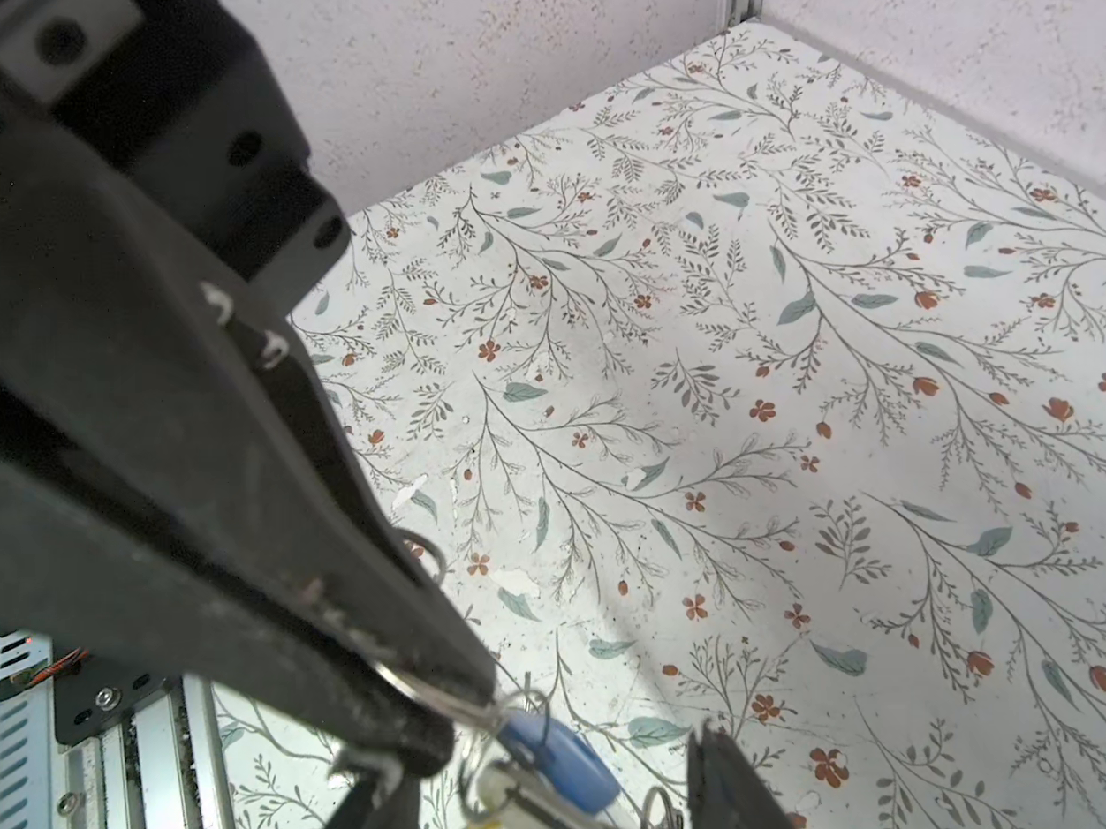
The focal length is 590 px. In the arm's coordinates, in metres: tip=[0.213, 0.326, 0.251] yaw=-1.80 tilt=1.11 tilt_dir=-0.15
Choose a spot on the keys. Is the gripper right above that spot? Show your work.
Keys: pixel (557, 762)
Going straight down, the gripper lands at: (557, 769)
Offset right in the picture ~ 0.000 m
Offset up in the picture ~ 0.002 m
Picture right, in the arm's axes = (cos(yaw), sin(yaw)) = (cos(-1.80), sin(-1.80)) = (-0.227, -0.974)
Picture up, in the arm's axes = (-sin(yaw), cos(yaw)) = (0.974, -0.227)
Move = offset right * picture right + offset up * picture up = 0.000 * (-0.227, -0.974) + 0.002 * (0.974, -0.227) = (0.002, 0.000) m
Goal = tip + move = (0.213, 0.326) + (0.002, 0.000) = (0.215, 0.326) m
Distance to move = sqrt(0.002**2 + 0.000**2) = 0.002 m
Lined up (within 0.02 m)? 0.002 < 0.02, so yes
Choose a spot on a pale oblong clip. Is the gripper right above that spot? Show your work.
Pale oblong clip: pixel (545, 820)
Going straight down, the gripper lands at: (557, 769)
Offset right in the picture ~ -0.002 m
Offset up in the picture ~ -0.007 m
Picture right, in the arm's axes = (cos(yaw), sin(yaw)) = (cos(-1.80), sin(-1.80)) = (-0.227, -0.974)
Picture up, in the arm's axes = (-sin(yaw), cos(yaw)) = (0.974, -0.227)
Move = offset right * picture right + offset up * picture up = -0.002 * (-0.227, -0.974) + (-0.007) * (0.974, -0.227) = (-0.006, 0.004) m
Goal = tip + move = (0.213, 0.326) + (-0.006, 0.004) = (0.207, 0.330) m
Distance to move = sqrt((-0.006)**2 + 0.004**2) = 0.007 m
Lined up (within 0.02 m)? 0.007 < 0.02, so yes
